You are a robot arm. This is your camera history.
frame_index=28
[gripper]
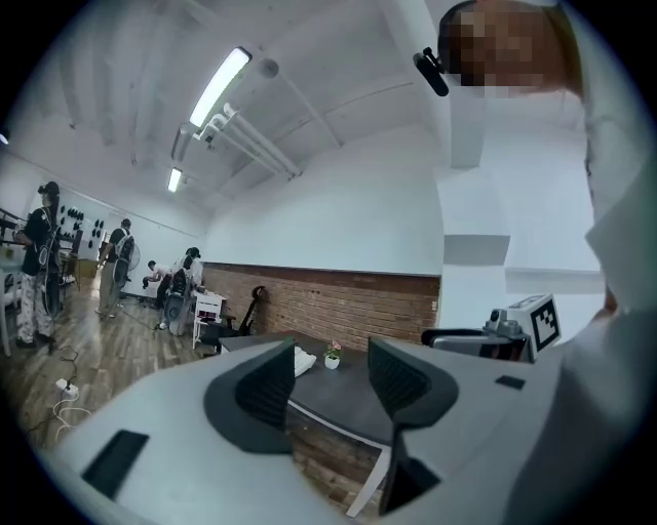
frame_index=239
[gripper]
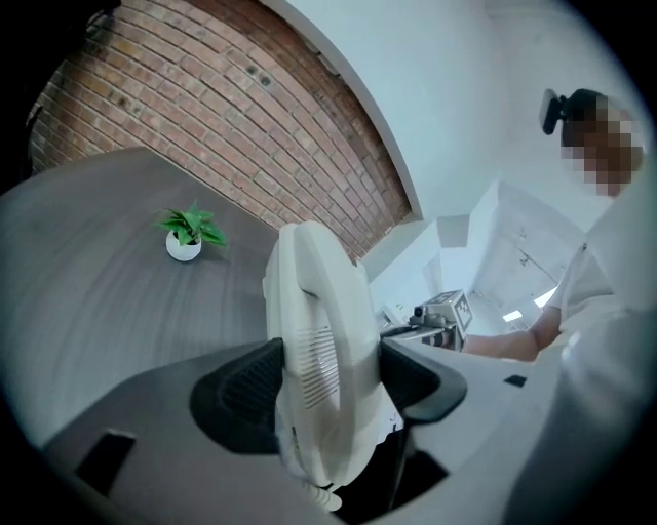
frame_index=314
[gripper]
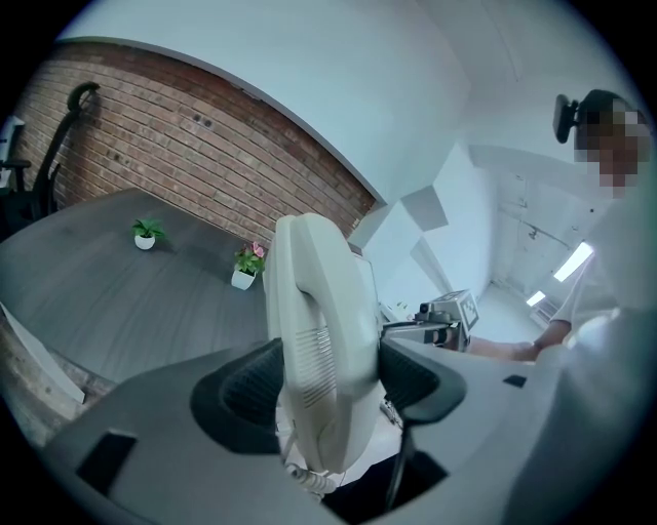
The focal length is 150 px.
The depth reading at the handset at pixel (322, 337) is 9 cm.
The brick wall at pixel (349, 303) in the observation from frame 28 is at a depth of 134 cm.
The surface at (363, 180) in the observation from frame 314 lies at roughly 81 cm from the camera.
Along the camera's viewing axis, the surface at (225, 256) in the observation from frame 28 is 271 cm out.
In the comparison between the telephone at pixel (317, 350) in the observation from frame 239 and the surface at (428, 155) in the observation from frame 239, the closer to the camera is the telephone at pixel (317, 350) in the observation from frame 239.
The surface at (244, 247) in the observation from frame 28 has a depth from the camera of 233 cm.
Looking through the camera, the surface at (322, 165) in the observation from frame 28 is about 182 cm away.
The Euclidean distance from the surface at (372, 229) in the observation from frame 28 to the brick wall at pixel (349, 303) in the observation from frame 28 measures 67 cm.
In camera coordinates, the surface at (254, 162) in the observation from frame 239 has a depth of 51 cm.
